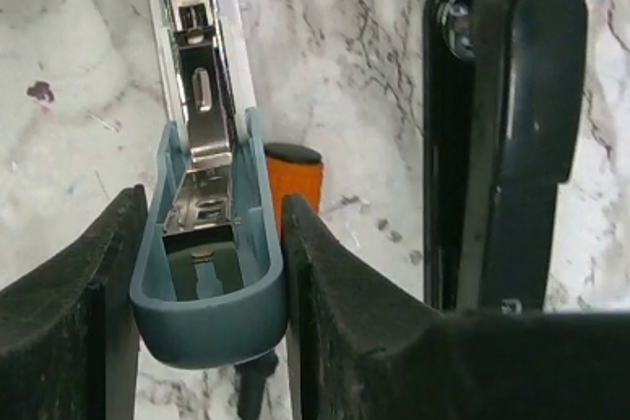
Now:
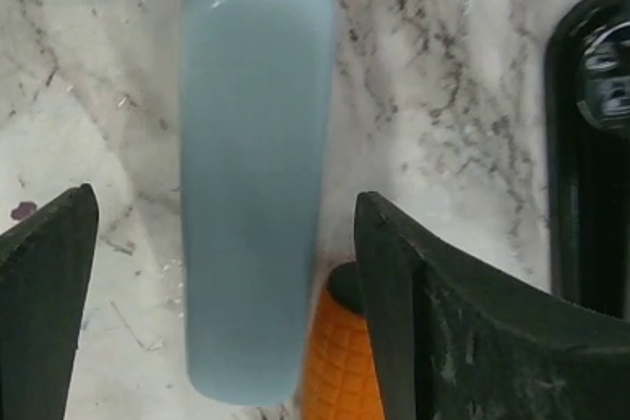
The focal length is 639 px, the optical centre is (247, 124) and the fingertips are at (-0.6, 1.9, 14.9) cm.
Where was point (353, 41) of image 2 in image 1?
out of view
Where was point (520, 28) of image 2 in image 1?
out of view
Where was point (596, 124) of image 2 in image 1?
[455, 55]
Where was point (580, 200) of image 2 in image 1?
[443, 117]
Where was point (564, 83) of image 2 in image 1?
[435, 31]
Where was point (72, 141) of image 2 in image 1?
[86, 37]
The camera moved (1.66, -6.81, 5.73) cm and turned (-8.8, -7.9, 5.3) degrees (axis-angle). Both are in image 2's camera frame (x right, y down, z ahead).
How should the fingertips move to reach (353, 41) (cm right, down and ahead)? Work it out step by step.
In image 1: out of view, so can't triangulate
Depth ≈ 16.1 cm
Right of the camera = (x - centre x) × depth / focal length = (353 - 247) × 16.1 / 639 = 2.7 cm
Down from the camera = (y - centre y) × depth / focal length = (41 - 124) × 16.1 / 639 = -2.1 cm
Offset = (right, down, depth) - fingertips = (2.7, -2.1, 16.1) - (-0.6, 1.9, 14.9) = (3.3, -4.0, 1.2) cm
Between the fingers? no
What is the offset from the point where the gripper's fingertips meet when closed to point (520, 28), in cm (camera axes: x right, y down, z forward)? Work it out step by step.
In image 1: out of view, so can't triangulate
Depth ≈ 15.8 cm
Right of the camera = (x - centre x) × depth / focal length = (520 - 247) × 15.8 / 639 = 6.8 cm
Down from the camera = (y - centre y) × depth / focal length = (28 - 124) × 15.8 / 639 = -2.4 cm
Offset = (right, down, depth) - fingertips = (6.8, -2.4, 15.8) - (-0.6, 1.9, 14.9) = (7.4, -4.3, 0.9) cm
Between the fingers? no
